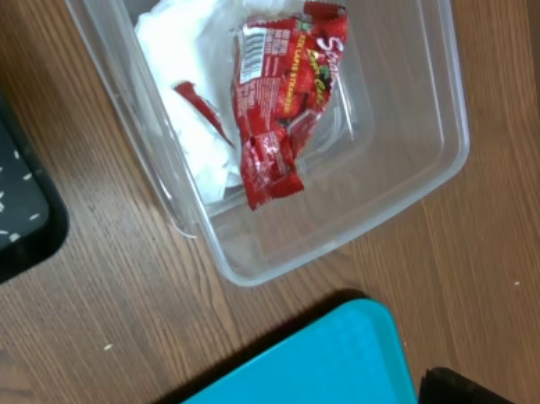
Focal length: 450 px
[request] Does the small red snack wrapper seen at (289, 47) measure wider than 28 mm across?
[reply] Yes
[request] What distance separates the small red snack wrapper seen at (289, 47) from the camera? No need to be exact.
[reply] 267 mm
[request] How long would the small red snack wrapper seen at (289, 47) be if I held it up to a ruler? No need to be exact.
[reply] 120 mm
